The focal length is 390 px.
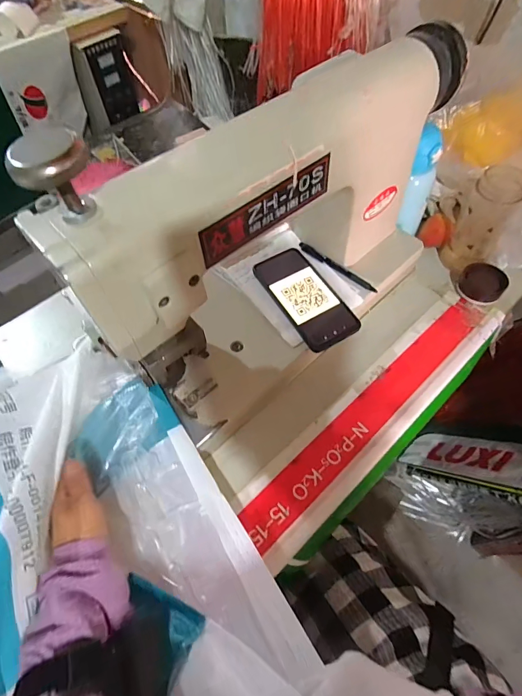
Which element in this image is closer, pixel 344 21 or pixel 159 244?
pixel 159 244

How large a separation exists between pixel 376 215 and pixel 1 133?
4.391 feet

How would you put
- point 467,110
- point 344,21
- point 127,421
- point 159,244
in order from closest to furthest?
1. point 159,244
2. point 127,421
3. point 467,110
4. point 344,21

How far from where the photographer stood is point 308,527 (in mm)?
445

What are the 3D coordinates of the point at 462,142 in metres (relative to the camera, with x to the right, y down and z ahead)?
(0.330, -0.337, 0.631)

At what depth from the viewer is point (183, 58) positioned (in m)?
1.33

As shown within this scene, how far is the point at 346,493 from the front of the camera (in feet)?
1.54

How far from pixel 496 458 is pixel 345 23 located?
3.359 feet

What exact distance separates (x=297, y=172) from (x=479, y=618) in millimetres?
1130

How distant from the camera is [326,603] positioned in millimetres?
493

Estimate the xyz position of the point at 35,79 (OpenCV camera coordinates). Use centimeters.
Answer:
(-72.0, -85.6, 123.0)

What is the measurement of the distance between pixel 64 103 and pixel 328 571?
160.3cm

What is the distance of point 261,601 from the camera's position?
0.36 metres

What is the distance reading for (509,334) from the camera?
1006 millimetres

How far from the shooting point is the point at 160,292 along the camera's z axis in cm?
33.0

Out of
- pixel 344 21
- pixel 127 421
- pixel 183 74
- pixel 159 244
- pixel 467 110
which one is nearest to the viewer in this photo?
pixel 159 244

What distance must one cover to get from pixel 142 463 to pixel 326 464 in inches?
8.66

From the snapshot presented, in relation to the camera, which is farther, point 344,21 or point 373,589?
point 344,21

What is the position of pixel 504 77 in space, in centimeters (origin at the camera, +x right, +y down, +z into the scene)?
(47.8, -53.1, 75.6)

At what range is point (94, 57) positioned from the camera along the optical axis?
1272mm

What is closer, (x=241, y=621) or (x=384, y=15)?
(x=241, y=621)

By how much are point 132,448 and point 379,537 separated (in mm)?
813

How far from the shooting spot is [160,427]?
1.500 ft
